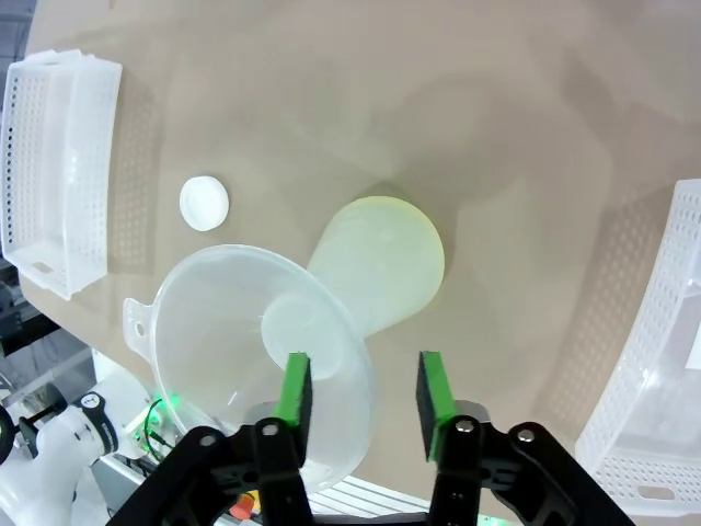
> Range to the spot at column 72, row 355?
Approx. 201.6 centimetres
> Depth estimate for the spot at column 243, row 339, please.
Approx. 18.0 centimetres
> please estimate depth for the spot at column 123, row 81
Approx. 37.0 centimetres
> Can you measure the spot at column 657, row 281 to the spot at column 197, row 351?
Approx. 32.4 centimetres
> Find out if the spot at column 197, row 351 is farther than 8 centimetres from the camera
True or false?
True
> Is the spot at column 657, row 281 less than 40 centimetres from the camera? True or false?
True
